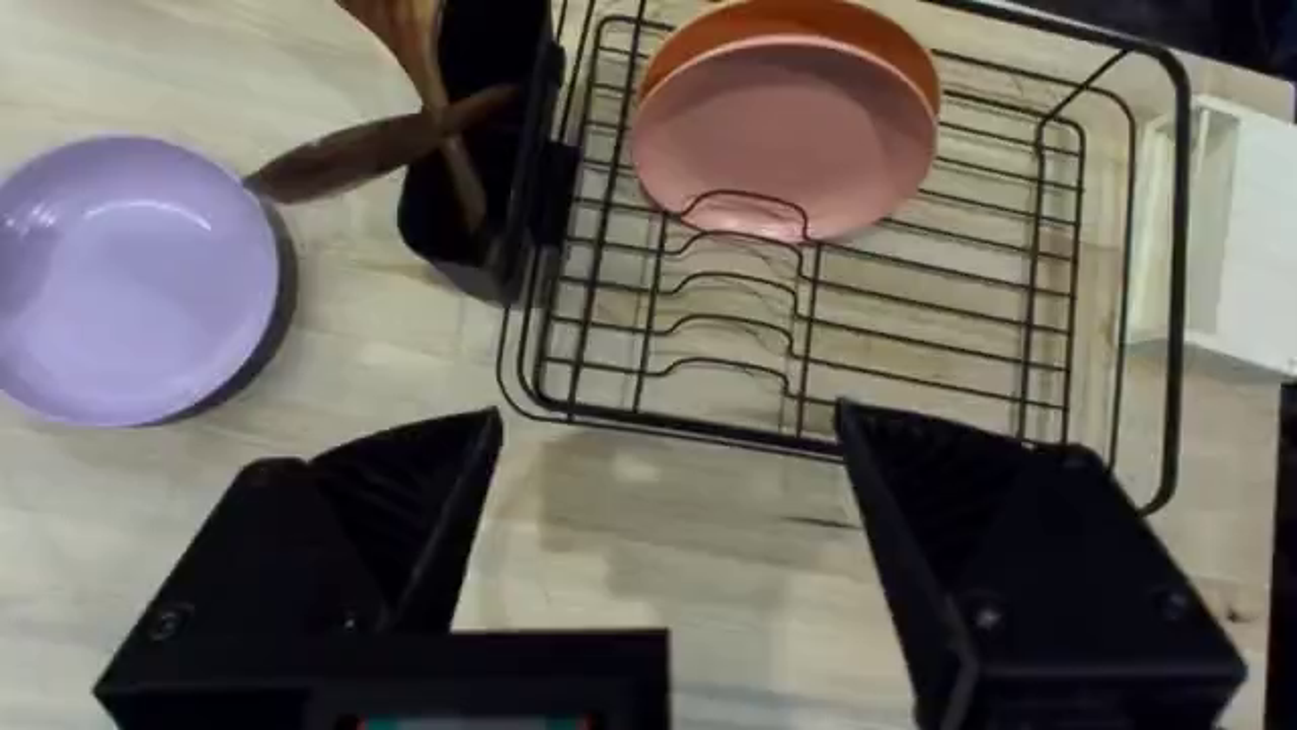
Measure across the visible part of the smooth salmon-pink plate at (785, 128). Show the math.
True size ≈ 17.3 cm
Edge pixels: (631, 137), (935, 137)
Size in pixels = 935 − 631 = 304 px
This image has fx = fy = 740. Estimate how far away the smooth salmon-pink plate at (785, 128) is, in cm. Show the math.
Distance from the camera = focal length × true size ÷ size in pixels = 740 × 17.3 ÷ 304 = 42.1 cm
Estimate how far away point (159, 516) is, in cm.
44.2
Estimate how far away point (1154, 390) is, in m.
0.546
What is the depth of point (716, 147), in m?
0.452
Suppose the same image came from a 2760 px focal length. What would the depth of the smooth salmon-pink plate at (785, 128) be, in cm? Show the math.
Distance from the camera = focal length × true size ÷ size in pixels = 2760 × 17.3 ÷ 304 = 157.1 cm
